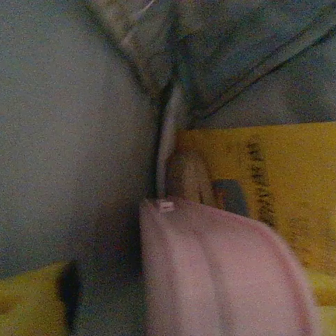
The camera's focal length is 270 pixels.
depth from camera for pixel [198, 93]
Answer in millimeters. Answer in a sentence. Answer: Pixel [198, 93] appears at a camera distance of 247mm.
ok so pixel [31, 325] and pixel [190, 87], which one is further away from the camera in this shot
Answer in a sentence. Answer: Of pixel [31, 325] and pixel [190, 87], the camera is farther from pixel [190, 87].
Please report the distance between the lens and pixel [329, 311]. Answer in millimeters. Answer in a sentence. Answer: The estimated depth of pixel [329, 311] from the camera is 60mm.
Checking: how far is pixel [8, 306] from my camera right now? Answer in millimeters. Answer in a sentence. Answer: In camera coordinates, pixel [8, 306] has a depth of 68mm.
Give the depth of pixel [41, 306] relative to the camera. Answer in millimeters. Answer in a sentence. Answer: The photo places pixel [41, 306] at a depth of 64mm.
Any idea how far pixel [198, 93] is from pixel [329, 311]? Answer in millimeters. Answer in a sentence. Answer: Pixel [198, 93] and pixel [329, 311] sit about 211mm from each other.
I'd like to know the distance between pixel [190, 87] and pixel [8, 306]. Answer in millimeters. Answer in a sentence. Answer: Pixel [8, 306] lies at a distance from pixel [190, 87] of about 226mm.
